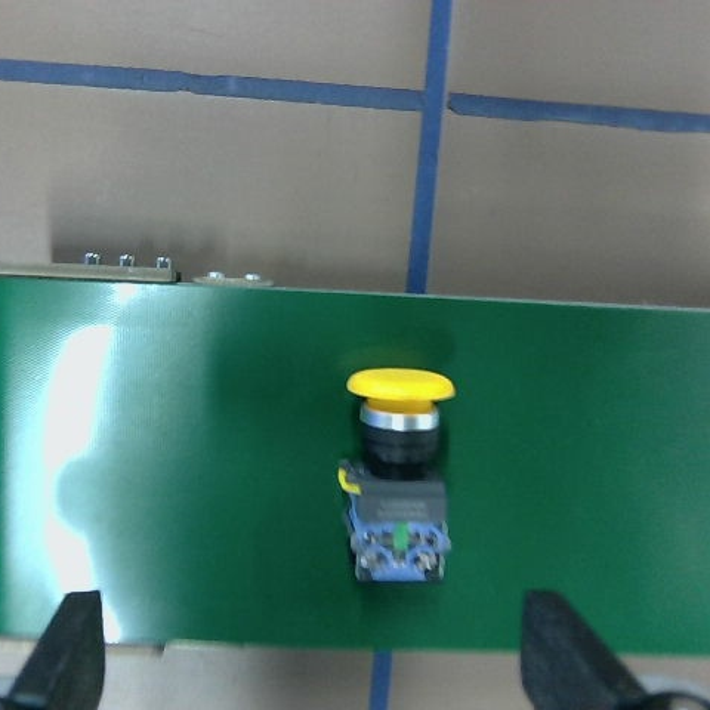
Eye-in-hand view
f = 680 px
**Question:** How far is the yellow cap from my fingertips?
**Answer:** 4.9 inches

